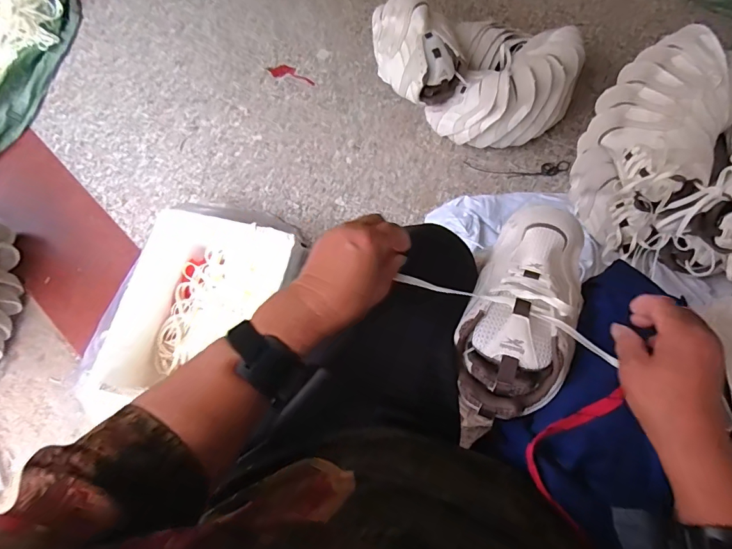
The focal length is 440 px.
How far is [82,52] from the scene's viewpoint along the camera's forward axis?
1140mm

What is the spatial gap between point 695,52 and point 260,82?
907mm

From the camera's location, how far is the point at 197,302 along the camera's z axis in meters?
0.871

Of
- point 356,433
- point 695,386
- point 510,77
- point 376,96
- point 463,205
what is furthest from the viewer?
point 376,96

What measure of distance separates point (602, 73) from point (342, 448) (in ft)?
3.649

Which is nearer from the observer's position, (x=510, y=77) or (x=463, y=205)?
(x=510, y=77)

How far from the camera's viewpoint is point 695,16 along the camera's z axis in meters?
1.067

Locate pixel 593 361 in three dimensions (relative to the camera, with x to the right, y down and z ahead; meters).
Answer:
(0.216, 0.082, 0.395)

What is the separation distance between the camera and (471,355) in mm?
431

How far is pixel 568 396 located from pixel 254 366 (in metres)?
0.284

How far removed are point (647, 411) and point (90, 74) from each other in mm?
1324

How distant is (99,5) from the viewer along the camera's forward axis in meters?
1.166

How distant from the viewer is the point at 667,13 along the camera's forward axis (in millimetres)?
1078

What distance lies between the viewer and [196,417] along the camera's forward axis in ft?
1.039

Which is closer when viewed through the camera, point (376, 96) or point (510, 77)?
point (510, 77)

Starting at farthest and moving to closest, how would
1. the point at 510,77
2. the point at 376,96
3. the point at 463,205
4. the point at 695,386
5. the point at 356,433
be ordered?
the point at 376,96 > the point at 463,205 > the point at 510,77 > the point at 356,433 > the point at 695,386

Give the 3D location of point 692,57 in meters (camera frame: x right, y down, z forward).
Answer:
(0.553, -0.367, 0.693)

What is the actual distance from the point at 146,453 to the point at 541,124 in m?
0.900

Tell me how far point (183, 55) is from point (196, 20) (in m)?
0.105

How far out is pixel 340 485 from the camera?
315 mm

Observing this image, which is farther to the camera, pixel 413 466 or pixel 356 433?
pixel 356 433

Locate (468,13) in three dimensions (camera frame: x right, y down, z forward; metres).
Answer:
(0.264, -0.669, 1.097)

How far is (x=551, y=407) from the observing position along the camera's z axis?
40.0 cm
